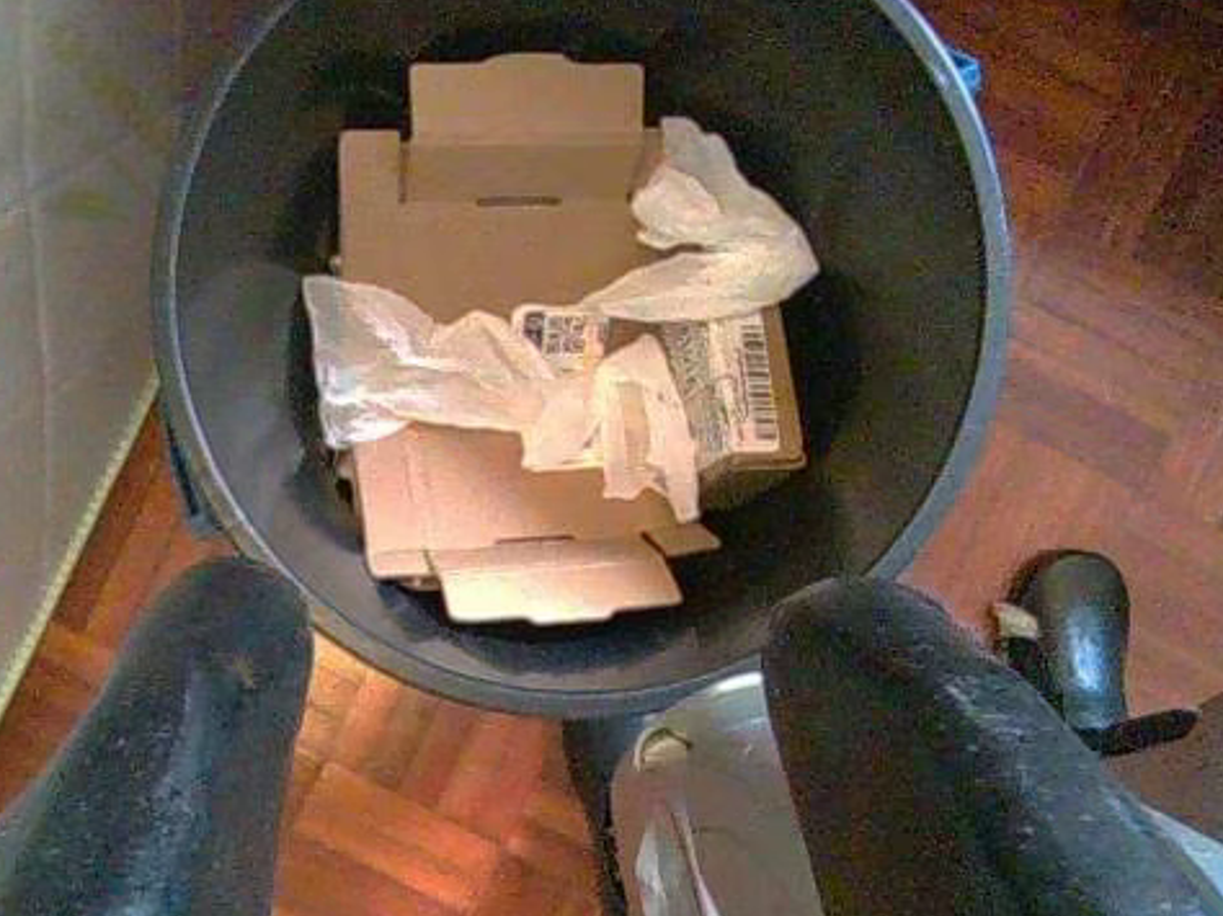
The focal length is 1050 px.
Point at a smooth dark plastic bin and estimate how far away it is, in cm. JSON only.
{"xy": [212, 179], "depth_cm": 37.9}
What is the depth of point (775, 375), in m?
0.48
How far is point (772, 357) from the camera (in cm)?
48.7
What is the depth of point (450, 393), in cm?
50.8
